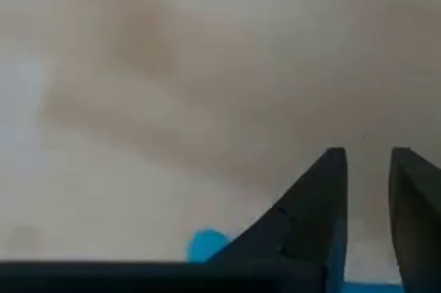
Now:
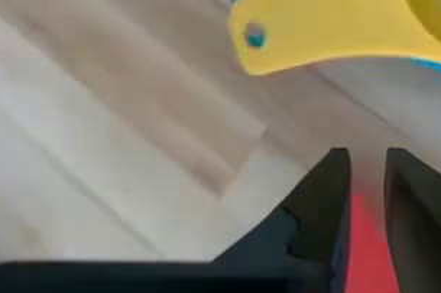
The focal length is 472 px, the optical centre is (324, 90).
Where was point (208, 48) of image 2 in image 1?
out of view
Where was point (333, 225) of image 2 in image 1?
on the gripper
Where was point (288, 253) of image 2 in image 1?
on the gripper
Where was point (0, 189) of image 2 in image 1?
out of view
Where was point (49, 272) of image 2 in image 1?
on the gripper
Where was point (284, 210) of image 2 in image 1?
on the gripper
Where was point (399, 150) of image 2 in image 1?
on the gripper
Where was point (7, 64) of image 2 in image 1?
out of view
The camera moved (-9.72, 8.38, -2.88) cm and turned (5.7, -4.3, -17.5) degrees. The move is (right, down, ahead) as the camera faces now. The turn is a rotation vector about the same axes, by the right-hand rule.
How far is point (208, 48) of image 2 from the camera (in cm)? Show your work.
Same point in image 1: out of view, so can't triangulate
Depth by eye ≈ 22.2 cm
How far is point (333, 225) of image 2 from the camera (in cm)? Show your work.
Same point in image 1: it moves with the camera, so can't triangulate
Depth by eye ≈ 6.9 cm
